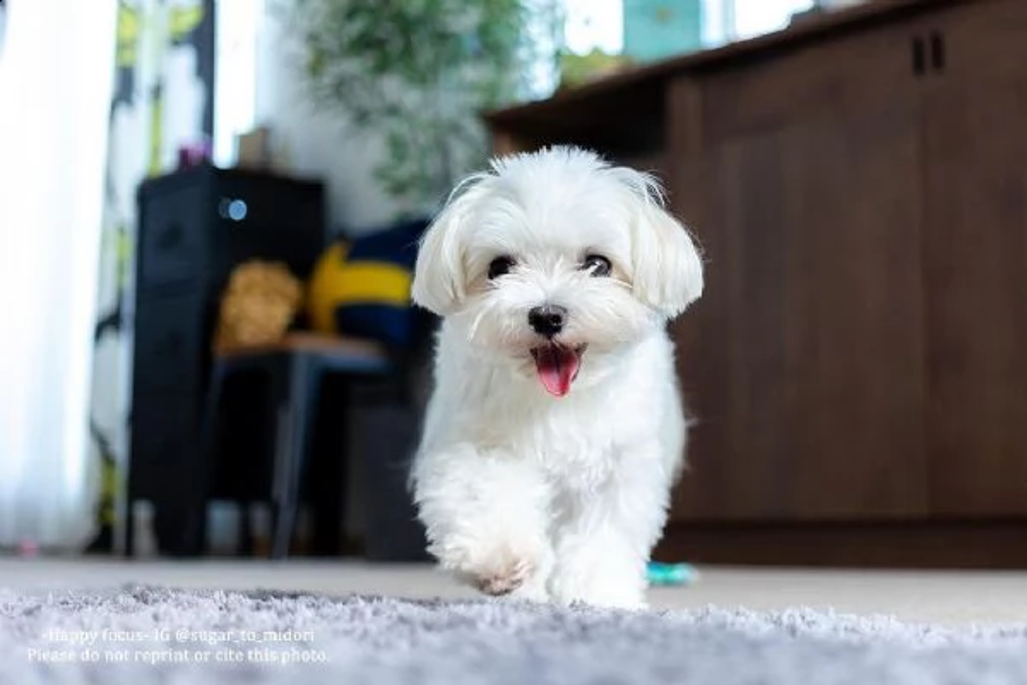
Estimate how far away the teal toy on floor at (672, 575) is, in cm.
240.0
